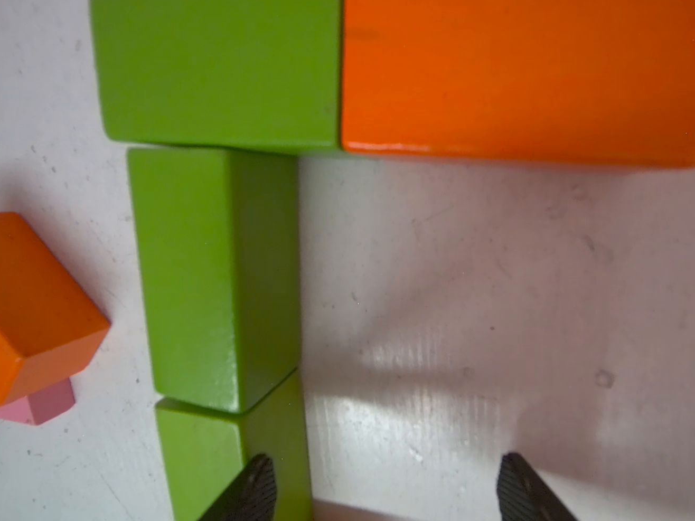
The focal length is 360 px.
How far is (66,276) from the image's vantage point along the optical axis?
0.153 metres

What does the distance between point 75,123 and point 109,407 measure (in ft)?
0.350

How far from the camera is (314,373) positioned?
0.118 metres

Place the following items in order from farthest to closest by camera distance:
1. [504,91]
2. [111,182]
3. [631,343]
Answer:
[111,182] → [631,343] → [504,91]

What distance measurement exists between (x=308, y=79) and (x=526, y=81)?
0.040m

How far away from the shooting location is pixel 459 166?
89mm

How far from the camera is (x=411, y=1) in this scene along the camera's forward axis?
62 millimetres

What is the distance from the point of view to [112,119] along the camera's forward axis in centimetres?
9.1

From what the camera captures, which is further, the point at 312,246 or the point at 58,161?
the point at 58,161

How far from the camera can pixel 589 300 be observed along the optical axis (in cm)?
8.2

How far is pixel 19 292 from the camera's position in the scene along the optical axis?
14.0 cm

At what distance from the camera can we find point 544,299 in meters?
0.086

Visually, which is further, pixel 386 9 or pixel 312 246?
pixel 312 246

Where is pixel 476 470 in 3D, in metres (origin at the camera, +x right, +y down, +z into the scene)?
(0.039, 0.059, 0.102)

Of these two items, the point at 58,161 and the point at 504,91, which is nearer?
the point at 504,91

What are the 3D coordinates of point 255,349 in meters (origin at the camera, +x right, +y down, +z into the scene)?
(-0.023, 0.022, 0.097)

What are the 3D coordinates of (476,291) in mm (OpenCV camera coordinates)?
(35, 8, 93)

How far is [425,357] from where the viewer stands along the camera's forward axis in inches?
4.01

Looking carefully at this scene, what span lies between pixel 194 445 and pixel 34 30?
0.140 meters

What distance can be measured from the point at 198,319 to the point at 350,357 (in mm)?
44

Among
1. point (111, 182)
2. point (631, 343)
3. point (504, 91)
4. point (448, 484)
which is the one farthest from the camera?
point (111, 182)

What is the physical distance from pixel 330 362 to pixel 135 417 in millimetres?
97

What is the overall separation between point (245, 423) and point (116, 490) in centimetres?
12.3
